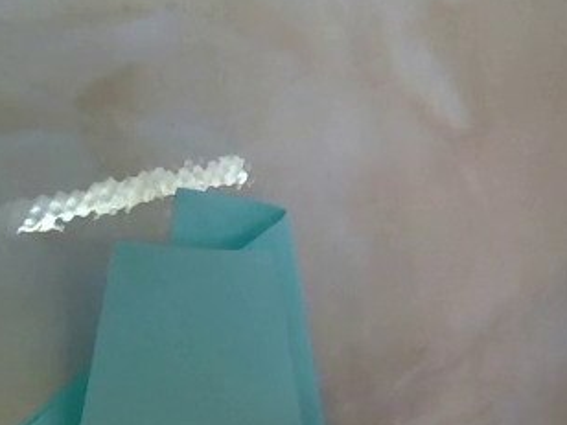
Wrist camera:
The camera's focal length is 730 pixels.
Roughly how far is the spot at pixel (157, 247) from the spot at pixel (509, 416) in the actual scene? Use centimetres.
7.2

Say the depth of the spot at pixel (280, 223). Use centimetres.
9.0

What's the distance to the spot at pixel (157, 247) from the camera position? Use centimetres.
8.0

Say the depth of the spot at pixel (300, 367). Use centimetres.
9.2

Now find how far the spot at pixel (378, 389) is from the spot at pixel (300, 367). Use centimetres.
1.5

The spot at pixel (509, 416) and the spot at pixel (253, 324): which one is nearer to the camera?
spot at pixel (253, 324)

